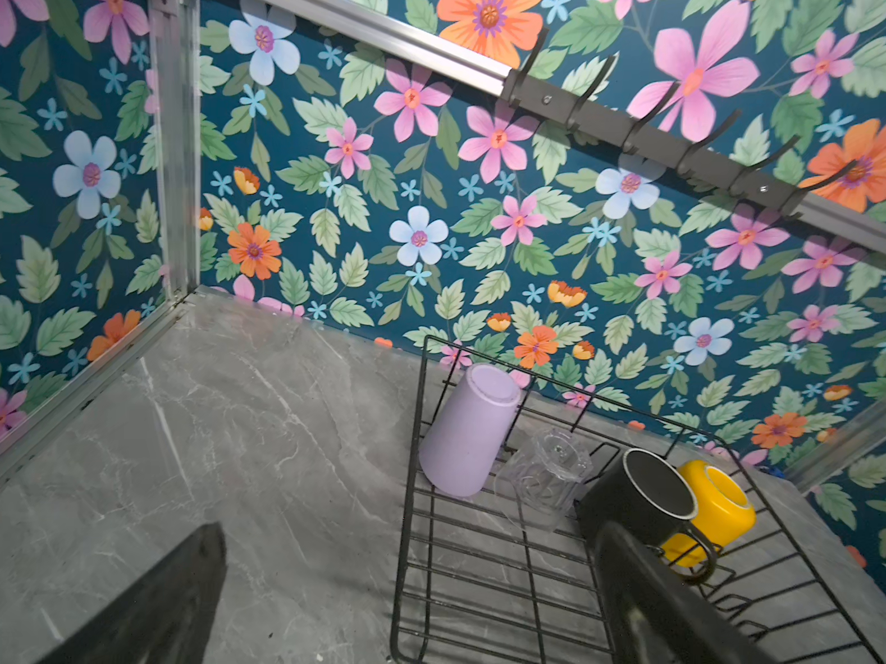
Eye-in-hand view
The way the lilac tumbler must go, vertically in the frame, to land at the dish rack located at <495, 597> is down.
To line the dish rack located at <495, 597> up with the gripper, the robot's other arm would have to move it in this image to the left.
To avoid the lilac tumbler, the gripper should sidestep left.
